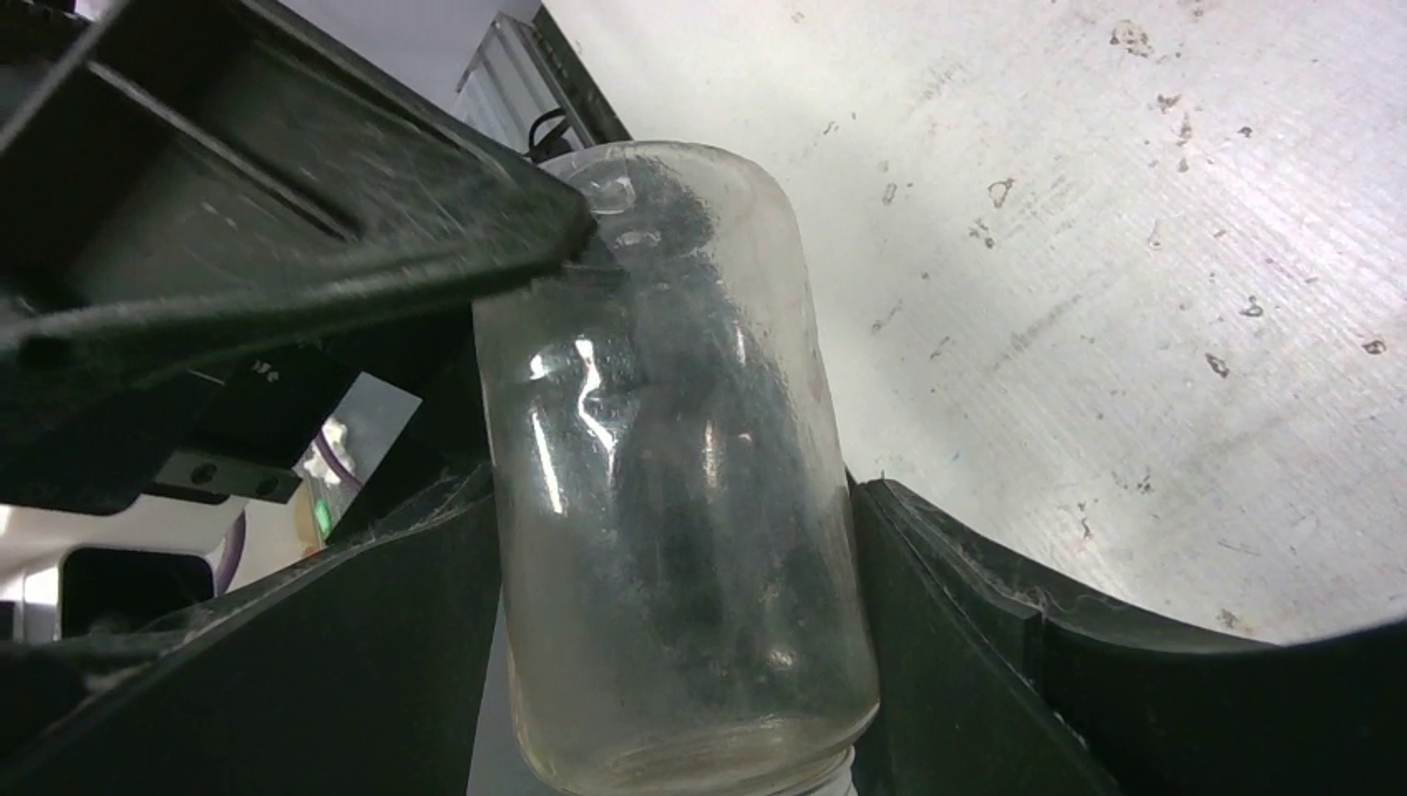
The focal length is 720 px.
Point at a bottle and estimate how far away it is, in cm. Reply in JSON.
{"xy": [696, 684], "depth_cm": 11.1}
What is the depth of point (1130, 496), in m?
0.291
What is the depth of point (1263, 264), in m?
0.269
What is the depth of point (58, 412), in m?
0.114
